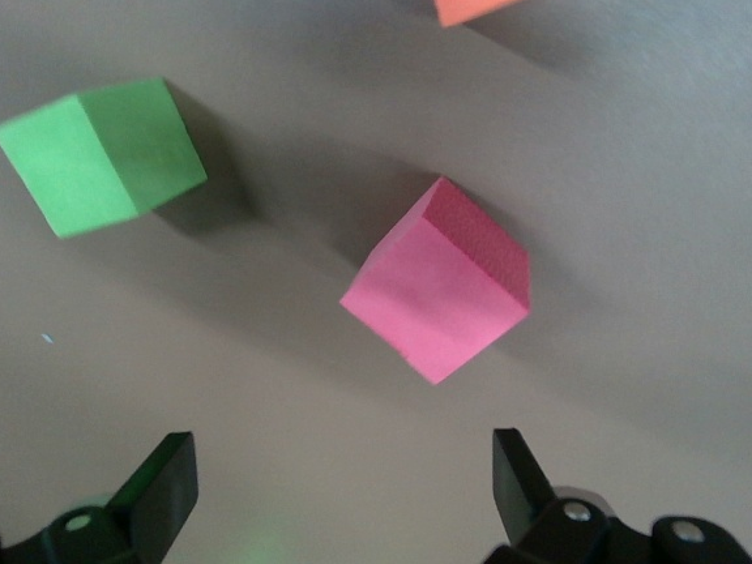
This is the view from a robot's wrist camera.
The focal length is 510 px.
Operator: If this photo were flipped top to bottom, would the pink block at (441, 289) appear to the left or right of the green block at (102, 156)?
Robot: right
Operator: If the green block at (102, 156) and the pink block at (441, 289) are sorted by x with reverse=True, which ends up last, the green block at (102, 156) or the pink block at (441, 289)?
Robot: the green block
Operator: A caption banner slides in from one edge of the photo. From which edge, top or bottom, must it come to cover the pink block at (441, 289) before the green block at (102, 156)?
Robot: bottom
